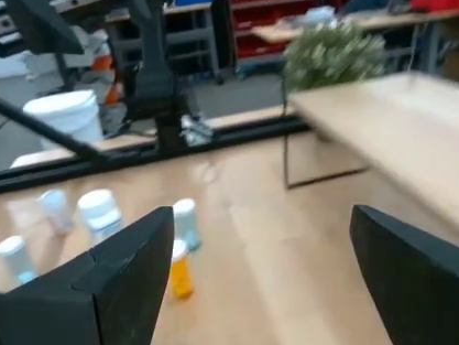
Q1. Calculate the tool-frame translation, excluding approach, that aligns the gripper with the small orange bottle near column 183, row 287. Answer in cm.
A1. Left 5.8 centimetres, then down 20.5 centimetres

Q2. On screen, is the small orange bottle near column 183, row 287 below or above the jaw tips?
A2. Below

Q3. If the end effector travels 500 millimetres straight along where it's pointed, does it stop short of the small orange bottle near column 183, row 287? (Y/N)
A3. N

